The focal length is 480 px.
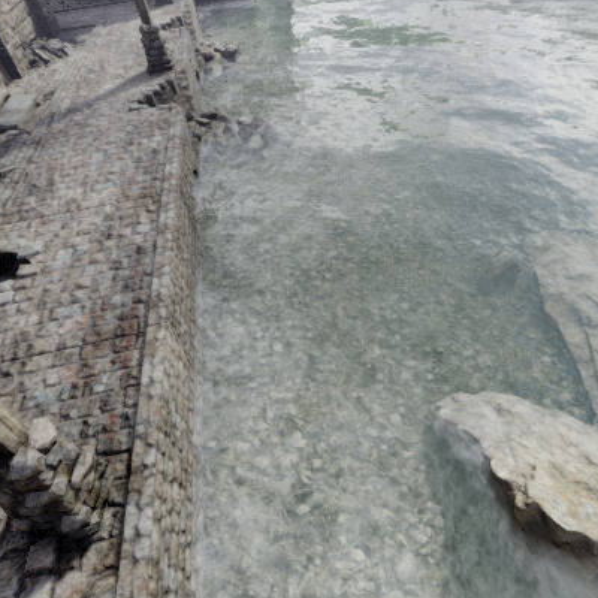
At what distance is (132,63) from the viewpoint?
682 inches

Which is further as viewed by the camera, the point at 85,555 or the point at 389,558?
the point at 389,558

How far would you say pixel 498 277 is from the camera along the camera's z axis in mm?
9668

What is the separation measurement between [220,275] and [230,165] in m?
5.24

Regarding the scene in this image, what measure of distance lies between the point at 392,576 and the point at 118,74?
55.2 ft

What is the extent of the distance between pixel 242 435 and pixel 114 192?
20.0 ft

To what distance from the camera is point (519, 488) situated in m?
5.32

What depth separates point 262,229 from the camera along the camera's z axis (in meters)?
12.0

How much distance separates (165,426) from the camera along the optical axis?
6050mm

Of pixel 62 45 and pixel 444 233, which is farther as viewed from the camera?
pixel 62 45

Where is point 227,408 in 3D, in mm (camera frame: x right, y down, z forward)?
(-1147, 1851, 8098)

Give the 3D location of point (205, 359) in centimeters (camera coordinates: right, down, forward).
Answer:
(-166, 113, 894)

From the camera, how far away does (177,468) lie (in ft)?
20.1

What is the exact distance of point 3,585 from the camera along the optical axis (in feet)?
16.2

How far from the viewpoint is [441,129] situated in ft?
49.2

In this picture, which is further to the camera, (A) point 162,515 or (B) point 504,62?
(B) point 504,62

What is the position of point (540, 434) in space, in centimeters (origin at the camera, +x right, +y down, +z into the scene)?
(334, 187, 623)

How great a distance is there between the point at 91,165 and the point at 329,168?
6164 mm

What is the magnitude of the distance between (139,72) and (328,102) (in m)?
6.34

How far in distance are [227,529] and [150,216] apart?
602cm

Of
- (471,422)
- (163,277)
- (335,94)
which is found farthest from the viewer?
(335,94)

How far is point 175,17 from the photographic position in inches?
844

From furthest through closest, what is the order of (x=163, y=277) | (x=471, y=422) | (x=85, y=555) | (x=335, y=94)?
(x=335, y=94) > (x=163, y=277) > (x=471, y=422) > (x=85, y=555)
